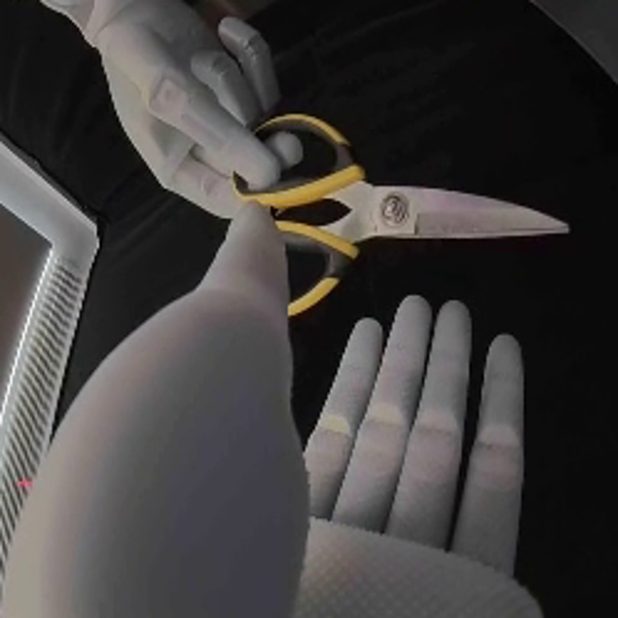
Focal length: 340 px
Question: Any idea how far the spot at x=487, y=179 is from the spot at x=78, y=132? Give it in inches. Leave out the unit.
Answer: 52.5

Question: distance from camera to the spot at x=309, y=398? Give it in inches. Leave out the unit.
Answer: 23.1

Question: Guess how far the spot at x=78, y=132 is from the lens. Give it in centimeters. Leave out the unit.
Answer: 104.4

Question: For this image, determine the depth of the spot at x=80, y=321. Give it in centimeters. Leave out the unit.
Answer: 117.2

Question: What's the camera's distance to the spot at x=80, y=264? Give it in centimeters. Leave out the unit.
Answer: 125.0

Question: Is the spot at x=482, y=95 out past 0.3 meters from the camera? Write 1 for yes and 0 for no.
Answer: 1

